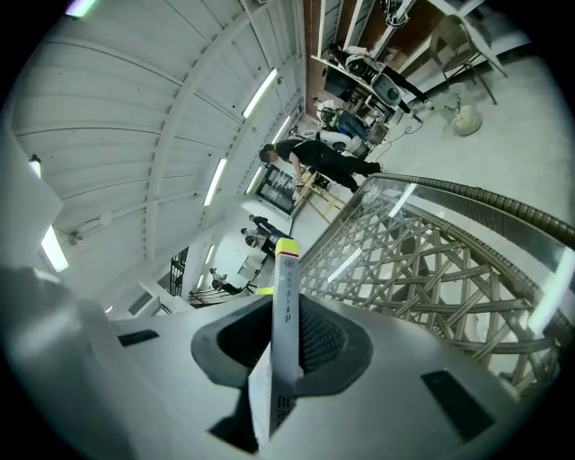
1. From this vantage point, how far off is point (237, 110) (metres)?
2.34 m
2. depth of point (205, 210)
I need it in metres.
3.93 m
3. distance camera point (216, 133)
I need it in metres.
2.33 m
